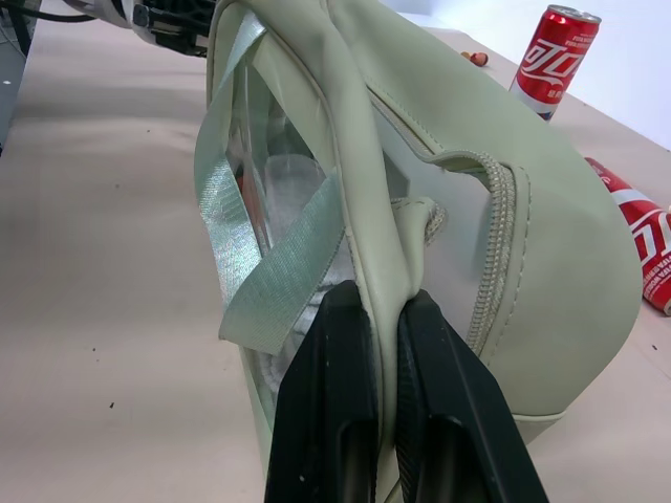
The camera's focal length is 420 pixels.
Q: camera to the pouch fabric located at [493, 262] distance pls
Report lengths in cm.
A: It's roughly 9.3cm from the lens.
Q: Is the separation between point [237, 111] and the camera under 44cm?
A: yep
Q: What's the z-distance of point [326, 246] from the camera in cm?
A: About 10.4cm from the camera.
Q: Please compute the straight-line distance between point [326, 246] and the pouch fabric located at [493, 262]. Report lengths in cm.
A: Roughly 3.9cm.
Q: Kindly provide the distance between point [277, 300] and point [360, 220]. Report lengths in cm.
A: Approximately 5.1cm.
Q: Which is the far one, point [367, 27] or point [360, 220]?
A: Looks like point [367, 27].
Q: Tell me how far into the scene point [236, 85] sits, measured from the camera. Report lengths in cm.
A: It's roughly 19.2cm from the lens.
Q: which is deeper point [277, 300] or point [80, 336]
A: Point [80, 336] is farther.
